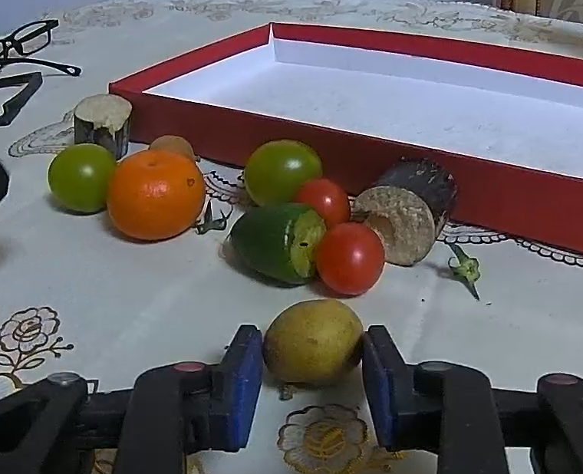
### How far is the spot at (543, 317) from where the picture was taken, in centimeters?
19.3 centimeters

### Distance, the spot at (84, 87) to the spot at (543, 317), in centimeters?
40.8 centimeters

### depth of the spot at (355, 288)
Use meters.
0.205 meters

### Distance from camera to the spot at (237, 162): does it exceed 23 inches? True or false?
false

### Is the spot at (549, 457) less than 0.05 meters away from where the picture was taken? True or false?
false

